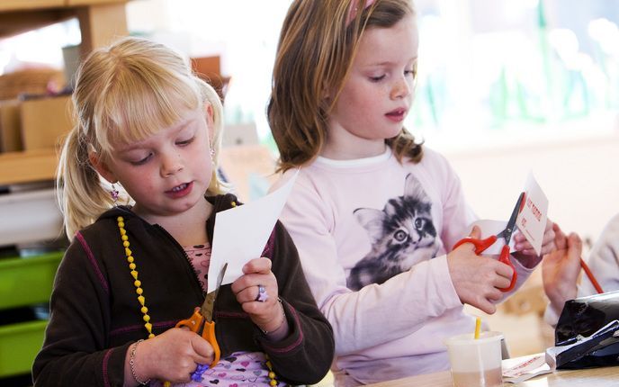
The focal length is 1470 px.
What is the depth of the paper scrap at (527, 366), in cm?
152.7
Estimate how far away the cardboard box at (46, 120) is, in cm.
222.8
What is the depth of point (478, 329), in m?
1.478
